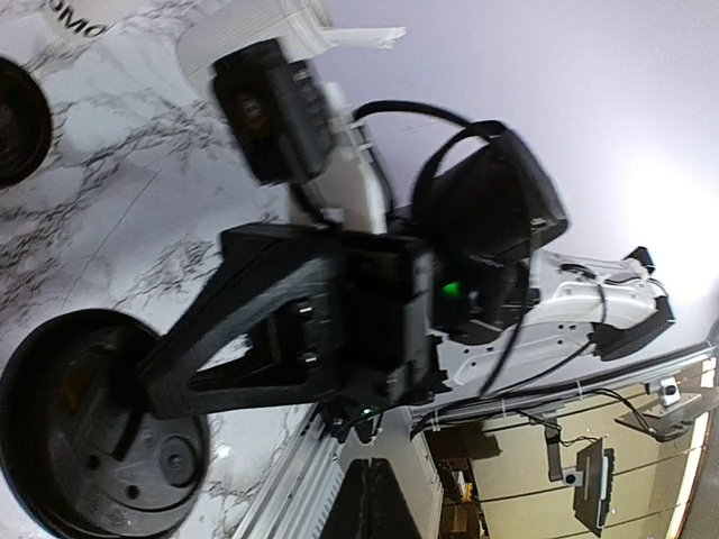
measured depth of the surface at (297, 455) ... 37.2 centimeters.
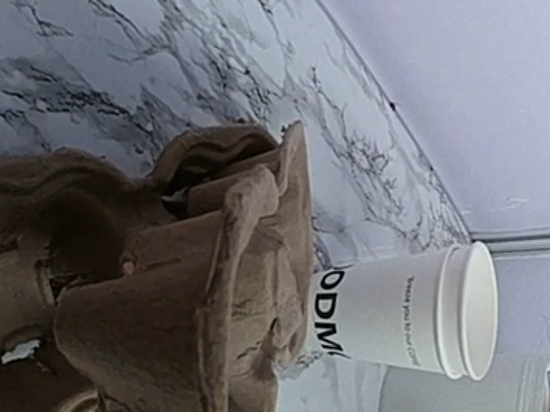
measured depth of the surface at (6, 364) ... 17.1 centimeters.
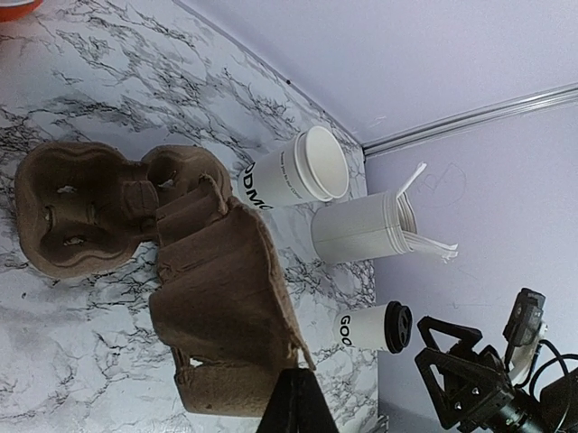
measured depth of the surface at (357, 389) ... 54.1 centimeters.
